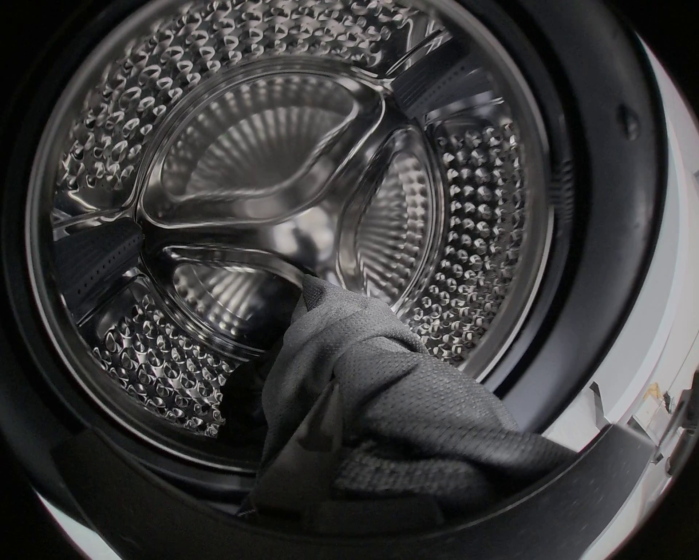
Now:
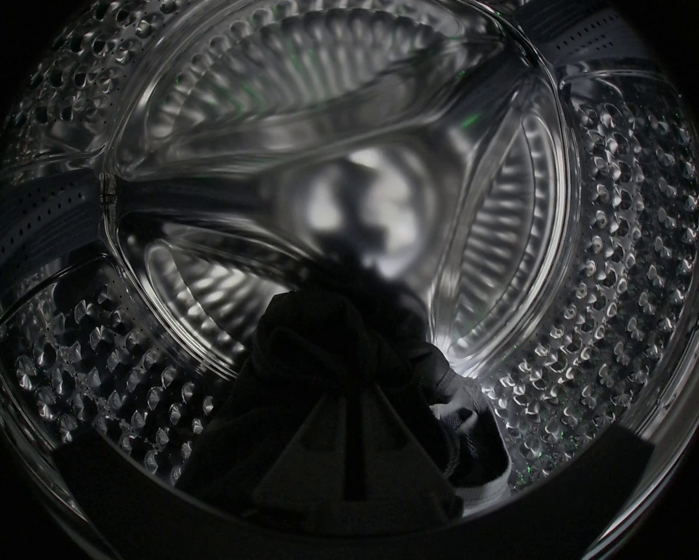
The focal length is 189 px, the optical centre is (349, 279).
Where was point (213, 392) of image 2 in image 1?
[225, 355]
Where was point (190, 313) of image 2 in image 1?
[207, 304]
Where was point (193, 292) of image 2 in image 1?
[209, 290]
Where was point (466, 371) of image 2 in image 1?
[388, 316]
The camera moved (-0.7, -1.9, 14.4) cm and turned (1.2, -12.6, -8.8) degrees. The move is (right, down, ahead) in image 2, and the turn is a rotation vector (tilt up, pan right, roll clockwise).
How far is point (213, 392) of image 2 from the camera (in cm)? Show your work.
In image 1: (225, 355)
Lens distortion: too large to triangulate
Depth: about 16.5 cm
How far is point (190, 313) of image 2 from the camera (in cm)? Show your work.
In image 1: (207, 304)
Lens distortion: too large to triangulate
Depth: about 15.7 cm
